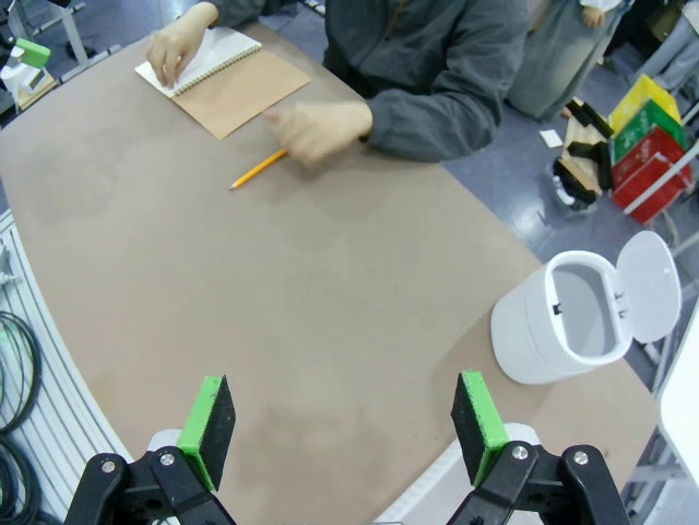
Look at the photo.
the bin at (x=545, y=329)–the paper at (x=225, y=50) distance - 70.1 cm.
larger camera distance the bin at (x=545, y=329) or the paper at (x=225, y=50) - The paper.
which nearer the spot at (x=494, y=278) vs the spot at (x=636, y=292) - The spot at (x=636, y=292).
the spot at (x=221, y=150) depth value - 55.7 cm.
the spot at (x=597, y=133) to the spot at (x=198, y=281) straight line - 251.6 cm.
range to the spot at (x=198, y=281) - 47.6 cm.
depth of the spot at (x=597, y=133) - 204.7 cm.
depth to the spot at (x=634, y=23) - 262.5 cm.
